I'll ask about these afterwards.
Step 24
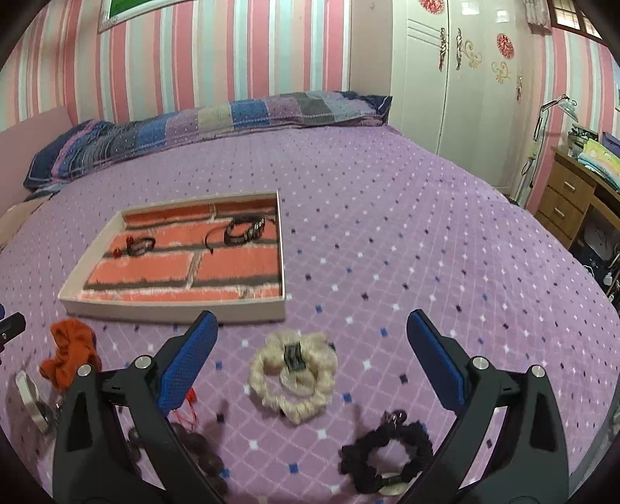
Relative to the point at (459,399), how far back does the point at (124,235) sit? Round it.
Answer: about 30 cm
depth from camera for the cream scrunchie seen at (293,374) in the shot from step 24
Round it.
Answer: about 18 cm
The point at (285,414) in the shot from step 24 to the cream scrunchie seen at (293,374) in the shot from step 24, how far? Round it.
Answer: about 4 cm
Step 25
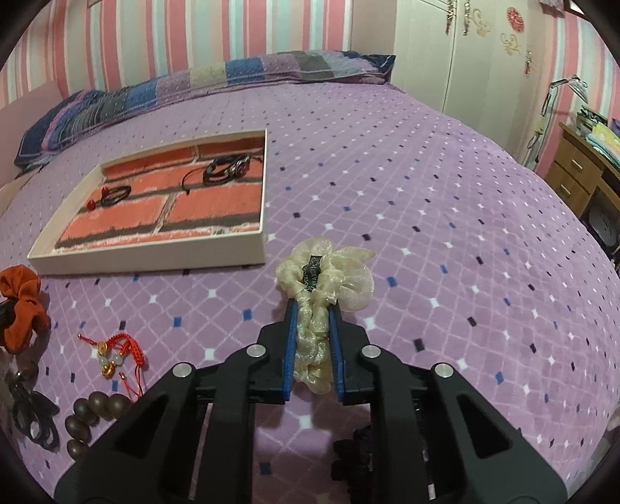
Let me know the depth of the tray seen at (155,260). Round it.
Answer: about 17 cm
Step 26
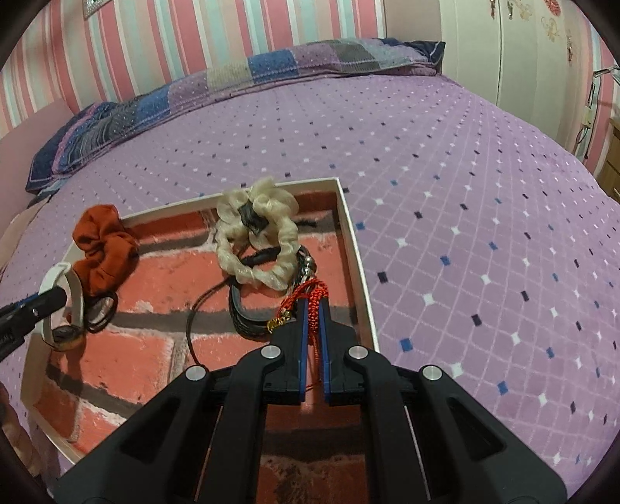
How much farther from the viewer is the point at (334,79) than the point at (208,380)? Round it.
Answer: about 60 cm
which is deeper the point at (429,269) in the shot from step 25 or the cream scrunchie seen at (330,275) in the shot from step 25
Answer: the point at (429,269) in the shot from step 25
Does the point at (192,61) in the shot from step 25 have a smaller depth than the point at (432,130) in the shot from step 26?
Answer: no
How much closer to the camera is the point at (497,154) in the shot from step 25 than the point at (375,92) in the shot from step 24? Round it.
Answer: 74 cm
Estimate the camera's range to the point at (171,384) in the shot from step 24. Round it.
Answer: about 6 cm
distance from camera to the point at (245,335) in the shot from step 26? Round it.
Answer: about 14 cm
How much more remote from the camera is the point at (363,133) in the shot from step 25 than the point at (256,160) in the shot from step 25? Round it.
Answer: about 8 cm
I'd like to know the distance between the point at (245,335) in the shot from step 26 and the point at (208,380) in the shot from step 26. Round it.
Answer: about 8 cm
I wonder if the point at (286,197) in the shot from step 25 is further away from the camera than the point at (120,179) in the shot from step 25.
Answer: no
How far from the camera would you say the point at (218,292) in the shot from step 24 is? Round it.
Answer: about 26 cm
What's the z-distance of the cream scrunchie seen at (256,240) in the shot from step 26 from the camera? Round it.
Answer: about 18 cm
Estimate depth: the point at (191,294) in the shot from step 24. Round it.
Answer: about 26 cm
